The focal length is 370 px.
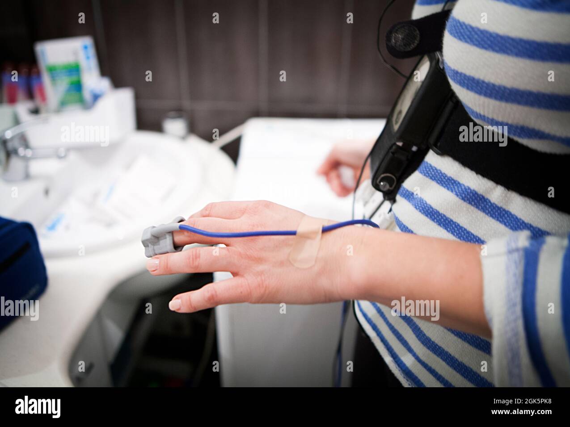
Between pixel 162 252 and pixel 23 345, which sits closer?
pixel 162 252

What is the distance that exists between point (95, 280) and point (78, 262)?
61mm

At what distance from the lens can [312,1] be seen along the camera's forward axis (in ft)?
3.31

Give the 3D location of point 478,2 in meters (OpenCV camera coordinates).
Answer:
(0.17, -0.18, 0.32)

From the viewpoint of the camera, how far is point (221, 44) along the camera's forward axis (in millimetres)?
1078

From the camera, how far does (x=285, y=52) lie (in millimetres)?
1075

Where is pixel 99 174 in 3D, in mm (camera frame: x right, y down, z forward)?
(-513, -107, 1035)

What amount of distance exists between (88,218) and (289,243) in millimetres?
710

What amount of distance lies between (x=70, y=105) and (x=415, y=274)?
3.34 ft

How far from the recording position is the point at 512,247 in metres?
0.29

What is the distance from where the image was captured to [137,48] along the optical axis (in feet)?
3.59

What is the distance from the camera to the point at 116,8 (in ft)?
3.43

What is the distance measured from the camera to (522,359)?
11.0 inches

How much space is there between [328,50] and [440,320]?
3.00ft

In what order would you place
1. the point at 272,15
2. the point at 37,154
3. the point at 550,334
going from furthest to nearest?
1. the point at 272,15
2. the point at 37,154
3. the point at 550,334

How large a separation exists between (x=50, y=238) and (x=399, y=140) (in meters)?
0.62

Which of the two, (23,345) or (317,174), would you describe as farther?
(317,174)

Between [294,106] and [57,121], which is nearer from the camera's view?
[57,121]

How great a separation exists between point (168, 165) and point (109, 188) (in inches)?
6.7

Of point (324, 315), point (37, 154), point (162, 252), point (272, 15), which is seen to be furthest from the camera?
point (272, 15)

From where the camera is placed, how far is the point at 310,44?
1.06 meters

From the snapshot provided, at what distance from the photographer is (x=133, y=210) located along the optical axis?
849 millimetres

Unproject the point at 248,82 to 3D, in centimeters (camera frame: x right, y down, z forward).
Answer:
(-11, -39, 112)
